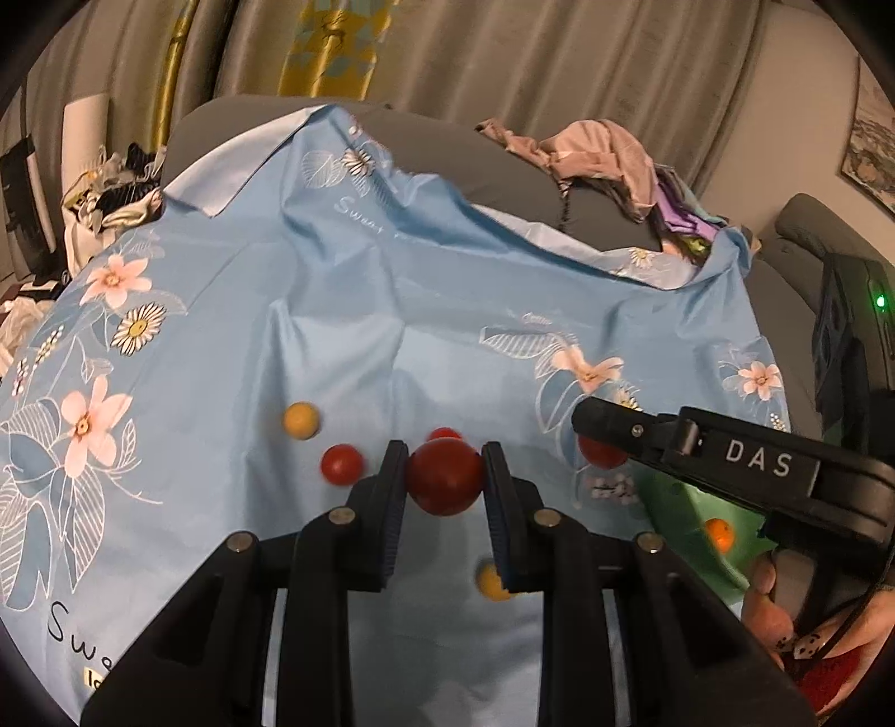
Q1. If I tell someone to run a cable straight from the camera to one object, which needs more cable, the dark red tomato located at (445, 476) or the yellow fruit located at (301, 420)?
A1. the yellow fruit

Q2. If the photo were flipped vertically, which side would the green bowl located at (672, 492) be on, left or right?
A2. right

Q3. A tool is carried from the small red tomato located at (342, 463) straight over to the red fruit located at (600, 453). Does it head left or right in the picture?
A3. right

Q4. If the red fruit located at (600, 453) were packed so it is in the same image column as the small red tomato located at (342, 463), would that mean pushing it left?
A4. yes

Q5. Were the dark red tomato located at (445, 476) swapped with the yellow fruit located at (301, 420), would the dark red tomato located at (445, 476) move toward the left side of the frame?
A5. yes

Q6. If you read the photo like a line of Hebrew text, does the green bowl located at (672, 492) come after or before the middle?
A6. before

